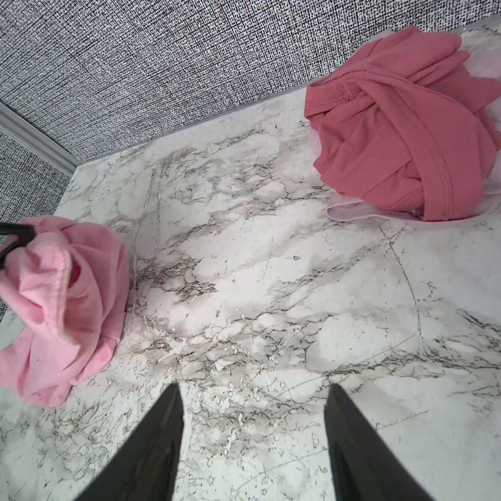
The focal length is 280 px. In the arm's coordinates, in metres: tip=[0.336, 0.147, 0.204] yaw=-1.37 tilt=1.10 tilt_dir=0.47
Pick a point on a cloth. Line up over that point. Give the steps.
Cloth: pixel (62, 280)
Spot straight below the gripper: (356, 419)
Offset right in the picture: about -0.249 m
Offset up in the picture: about 0.119 m
Picture right, in the arm's axes = (cos(yaw), sin(yaw)) = (cos(-1.37), sin(-1.37)) = (0.199, -0.980)
Picture up, in the arm's axes = (-sin(yaw), cos(yaw)) = (0.980, 0.199)
Move = offset right * picture right + offset up * picture up = -0.249 * (0.199, -0.980) + 0.119 * (0.980, 0.199) = (0.067, 0.268) m
Goal = tip + move = (0.336, 0.147) + (0.067, 0.268) = (0.403, 0.415) m
Length of the move = sqrt(0.067^2 + 0.268^2) = 0.276 m
Lined up to begin with (within 0.02 m)? 0.276 >= 0.02, so no
